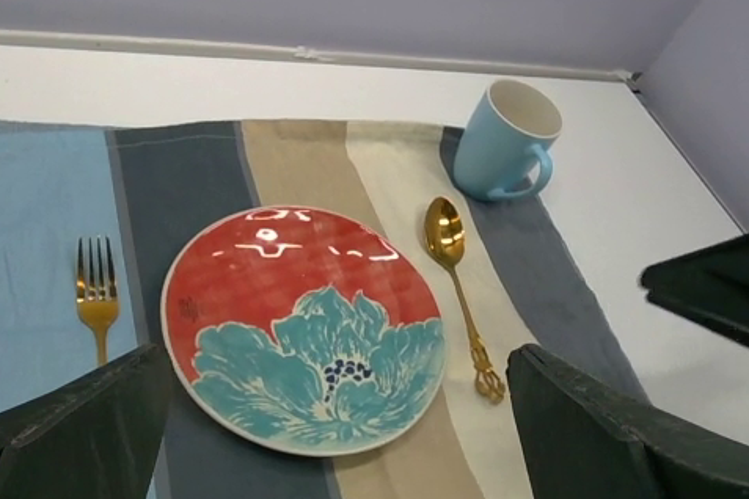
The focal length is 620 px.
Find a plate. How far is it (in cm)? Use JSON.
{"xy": [302, 325], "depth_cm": 46.6}
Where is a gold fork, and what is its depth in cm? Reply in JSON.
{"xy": [96, 273], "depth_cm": 43.6}
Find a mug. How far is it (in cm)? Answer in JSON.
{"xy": [514, 127], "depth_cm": 54.5}
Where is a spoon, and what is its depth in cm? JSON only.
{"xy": [445, 229], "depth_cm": 55.4}
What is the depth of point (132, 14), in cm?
60.2
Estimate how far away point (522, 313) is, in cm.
55.1
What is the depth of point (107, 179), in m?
0.484
